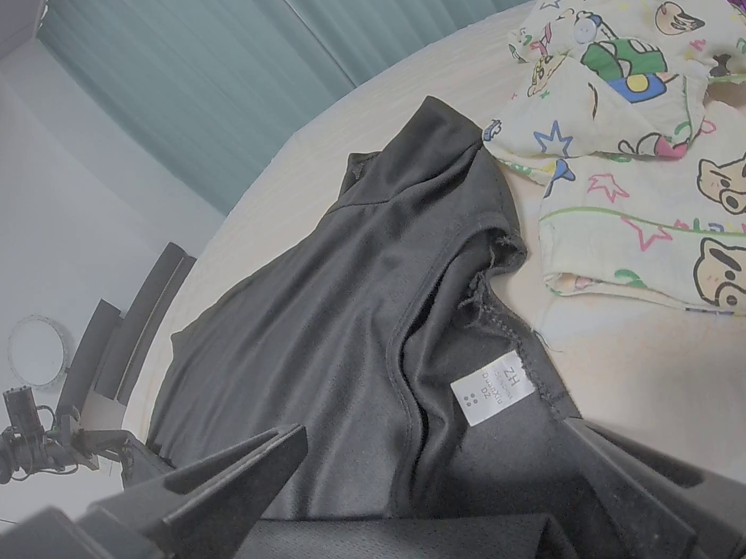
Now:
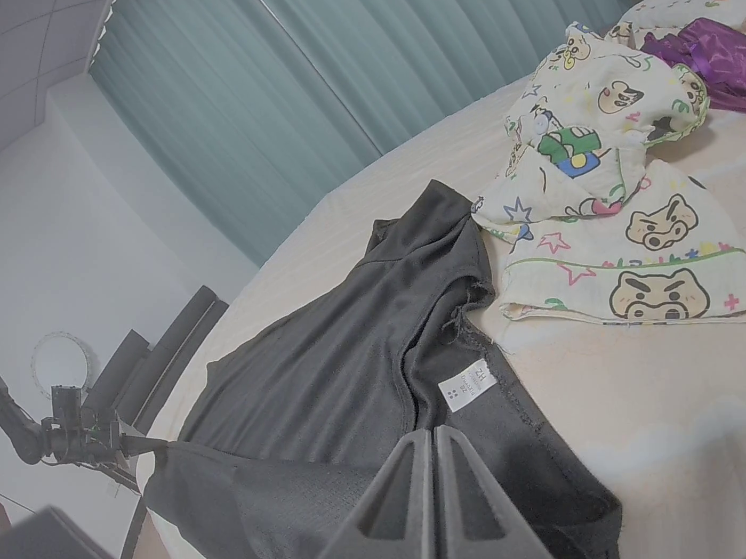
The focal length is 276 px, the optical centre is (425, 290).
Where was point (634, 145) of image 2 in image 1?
[700, 77]
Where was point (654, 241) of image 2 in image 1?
[731, 201]
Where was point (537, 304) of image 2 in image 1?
[602, 277]
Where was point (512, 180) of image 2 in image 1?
[543, 99]
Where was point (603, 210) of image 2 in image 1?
[666, 151]
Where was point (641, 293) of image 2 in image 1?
[730, 272]
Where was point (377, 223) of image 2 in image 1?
[352, 157]
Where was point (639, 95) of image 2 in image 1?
[698, 23]
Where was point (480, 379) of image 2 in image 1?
[511, 382]
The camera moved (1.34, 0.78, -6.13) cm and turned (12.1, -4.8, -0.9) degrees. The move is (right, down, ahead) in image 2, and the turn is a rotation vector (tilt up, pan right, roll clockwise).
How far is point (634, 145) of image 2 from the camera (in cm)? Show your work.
Same point in image 1: (700, 77)
Lens distortion: too large to triangulate
Estimated depth ~ 16.4 cm
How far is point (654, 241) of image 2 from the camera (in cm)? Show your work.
Same point in image 1: (731, 201)
Lens distortion: too large to triangulate
Estimated depth ~ 14.3 cm
